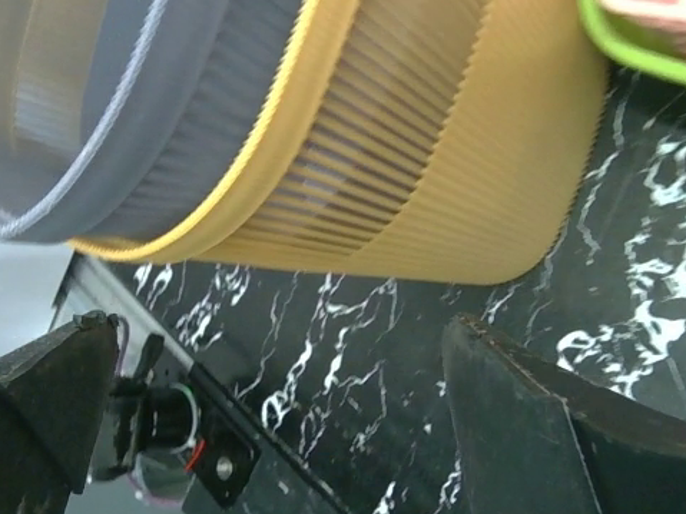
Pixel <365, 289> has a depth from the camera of 0.52 m.
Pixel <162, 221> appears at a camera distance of 0.19 m.
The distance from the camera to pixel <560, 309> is 0.42 m.
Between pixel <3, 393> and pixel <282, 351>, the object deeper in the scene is pixel <282, 351>.
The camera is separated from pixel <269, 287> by 0.58 m.
